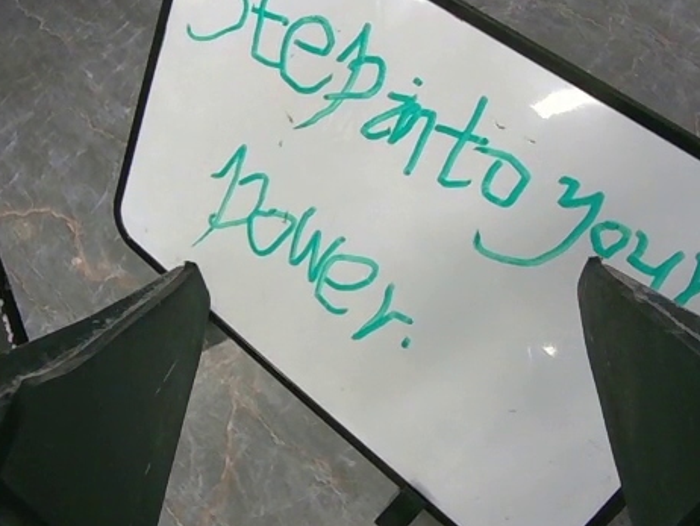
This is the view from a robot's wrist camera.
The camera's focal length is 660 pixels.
What's the depth of the whiteboard seen at 387,169 in this frame?
Answer: ~278mm
what's the side-to-side gap from the fingers to the whiteboard seen at 387,169
Answer: left: 4mm
